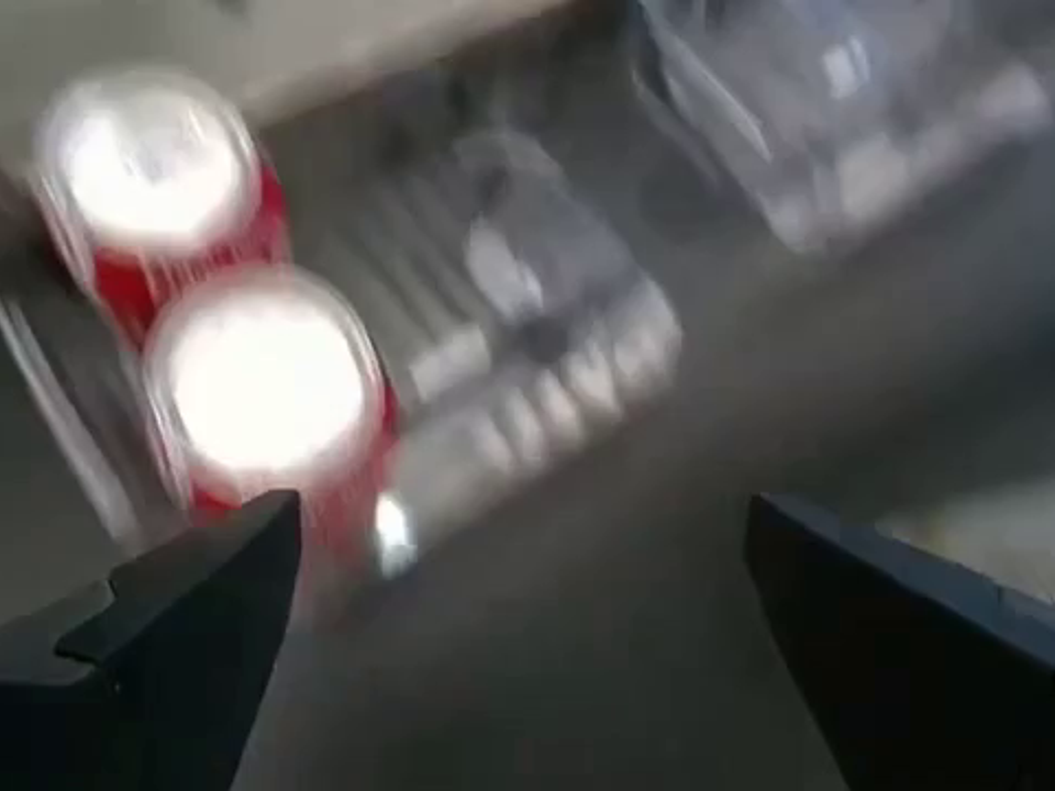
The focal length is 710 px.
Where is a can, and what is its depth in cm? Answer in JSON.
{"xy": [157, 179], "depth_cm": 18.7}
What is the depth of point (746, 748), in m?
0.28
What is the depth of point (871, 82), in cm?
41.8
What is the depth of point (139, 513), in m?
0.28
